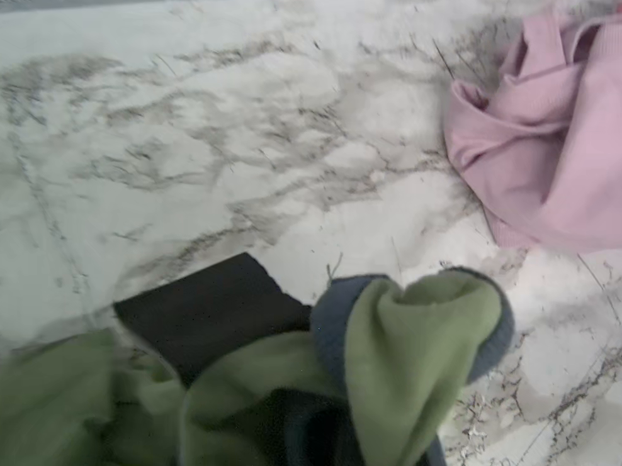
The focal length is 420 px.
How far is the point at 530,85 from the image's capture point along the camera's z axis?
0.931 feet

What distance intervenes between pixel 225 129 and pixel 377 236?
14.7cm

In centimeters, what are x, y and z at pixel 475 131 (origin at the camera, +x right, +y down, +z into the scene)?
(12.9, -7.4, 30.8)

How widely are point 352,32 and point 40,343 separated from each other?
0.327 metres

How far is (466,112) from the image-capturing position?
1.007 ft

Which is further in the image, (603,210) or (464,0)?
(464,0)

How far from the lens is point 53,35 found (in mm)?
380

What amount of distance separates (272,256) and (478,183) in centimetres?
16.2

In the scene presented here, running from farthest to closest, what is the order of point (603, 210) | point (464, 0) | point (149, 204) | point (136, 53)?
point (464, 0), point (136, 53), point (149, 204), point (603, 210)

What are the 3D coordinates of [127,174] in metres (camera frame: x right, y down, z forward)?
(-0.132, -0.042, 0.336)

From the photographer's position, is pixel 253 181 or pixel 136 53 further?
pixel 136 53

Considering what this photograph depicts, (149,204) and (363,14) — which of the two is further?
(363,14)

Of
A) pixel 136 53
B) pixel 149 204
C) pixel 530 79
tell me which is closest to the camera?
pixel 530 79

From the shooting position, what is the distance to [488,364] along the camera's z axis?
8.1cm

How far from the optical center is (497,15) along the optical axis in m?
0.397

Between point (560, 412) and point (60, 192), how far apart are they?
0.376m

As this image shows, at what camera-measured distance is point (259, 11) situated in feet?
1.294

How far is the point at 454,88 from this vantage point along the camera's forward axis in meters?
0.324

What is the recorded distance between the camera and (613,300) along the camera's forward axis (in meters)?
0.296

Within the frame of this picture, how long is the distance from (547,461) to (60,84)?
0.440m

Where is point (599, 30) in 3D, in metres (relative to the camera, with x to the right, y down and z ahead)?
(0.210, -0.138, 0.268)

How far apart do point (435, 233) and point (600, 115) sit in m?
0.139

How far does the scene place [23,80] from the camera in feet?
1.197
